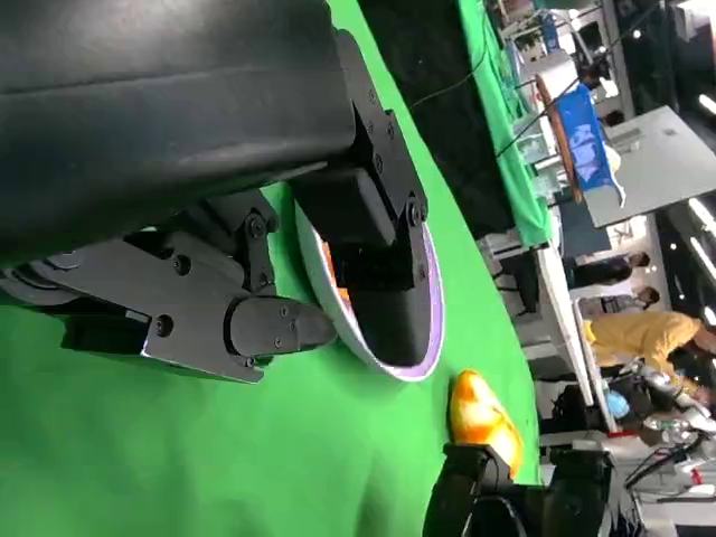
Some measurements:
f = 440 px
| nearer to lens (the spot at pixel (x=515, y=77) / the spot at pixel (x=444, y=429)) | the spot at pixel (x=444, y=429) |
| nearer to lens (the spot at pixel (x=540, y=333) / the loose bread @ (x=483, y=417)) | the loose bread @ (x=483, y=417) |
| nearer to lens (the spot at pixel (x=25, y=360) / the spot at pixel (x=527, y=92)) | the spot at pixel (x=25, y=360) |
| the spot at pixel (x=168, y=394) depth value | 164 millimetres |
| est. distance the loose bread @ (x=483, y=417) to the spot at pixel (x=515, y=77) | 1223 millimetres |
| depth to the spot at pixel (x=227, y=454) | 179 millimetres |
